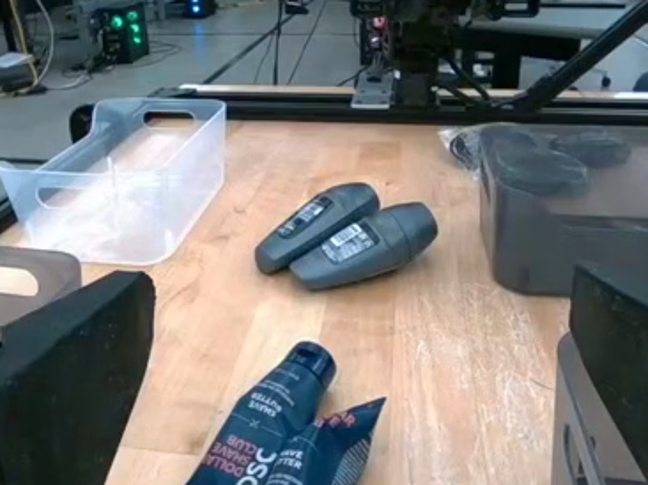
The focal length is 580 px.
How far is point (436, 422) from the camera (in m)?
0.303
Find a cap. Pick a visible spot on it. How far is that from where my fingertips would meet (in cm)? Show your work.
Where the fingertips would meet: at (360, 281), depth: about 11.0 cm
Cap: at (308, 354), depth: about 31.3 cm
Forward = object depth - fingertip depth = 31.3 - 11.0 = 20.3 cm
Right of the fingertips: about -0.9 cm
Down from the fingertips: about 7.6 cm
Total distance = sqrt(forward^2 + right^2 + down^2) = sqrt(20.3^2 + (-0.9)^2 + 7.6^2) = 21.7 cm
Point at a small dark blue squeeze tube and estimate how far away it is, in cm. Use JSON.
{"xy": [277, 408], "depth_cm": 28.3}
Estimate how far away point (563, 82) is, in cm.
74.6
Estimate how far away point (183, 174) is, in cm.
47.0
